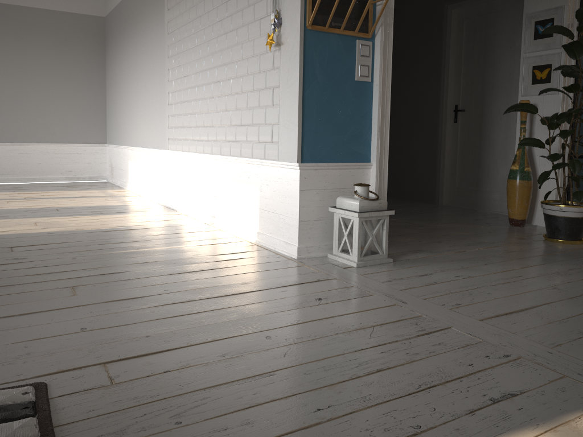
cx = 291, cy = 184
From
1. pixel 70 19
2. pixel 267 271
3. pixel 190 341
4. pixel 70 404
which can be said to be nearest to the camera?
pixel 70 404

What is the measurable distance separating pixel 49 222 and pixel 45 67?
436 centimetres

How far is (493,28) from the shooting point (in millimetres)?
5368

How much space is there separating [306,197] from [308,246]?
12.0 inches

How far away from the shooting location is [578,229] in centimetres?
374

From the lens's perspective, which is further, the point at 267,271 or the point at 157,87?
the point at 157,87

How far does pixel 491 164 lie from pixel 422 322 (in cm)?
381

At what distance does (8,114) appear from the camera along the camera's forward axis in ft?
24.5

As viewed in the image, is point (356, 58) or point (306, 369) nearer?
point (306, 369)

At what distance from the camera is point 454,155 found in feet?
19.2

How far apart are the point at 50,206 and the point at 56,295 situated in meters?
3.20

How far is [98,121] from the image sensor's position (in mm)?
8130

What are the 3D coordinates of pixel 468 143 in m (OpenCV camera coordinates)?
(2.00, -0.46, 5.68)

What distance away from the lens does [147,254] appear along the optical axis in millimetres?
3180

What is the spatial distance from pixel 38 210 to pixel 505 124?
480 cm

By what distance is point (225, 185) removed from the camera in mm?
4082

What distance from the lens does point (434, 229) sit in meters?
4.30

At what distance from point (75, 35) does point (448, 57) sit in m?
5.64

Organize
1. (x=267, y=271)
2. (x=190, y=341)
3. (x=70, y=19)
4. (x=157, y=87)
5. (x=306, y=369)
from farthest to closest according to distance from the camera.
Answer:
(x=70, y=19), (x=157, y=87), (x=267, y=271), (x=190, y=341), (x=306, y=369)

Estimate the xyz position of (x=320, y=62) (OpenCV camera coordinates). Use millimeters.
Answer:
(177, -751, 3105)

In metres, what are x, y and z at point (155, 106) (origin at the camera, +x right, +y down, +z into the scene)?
(-1.55, -0.89, 5.75)

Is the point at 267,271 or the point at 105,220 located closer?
the point at 267,271

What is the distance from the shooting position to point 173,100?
5085mm
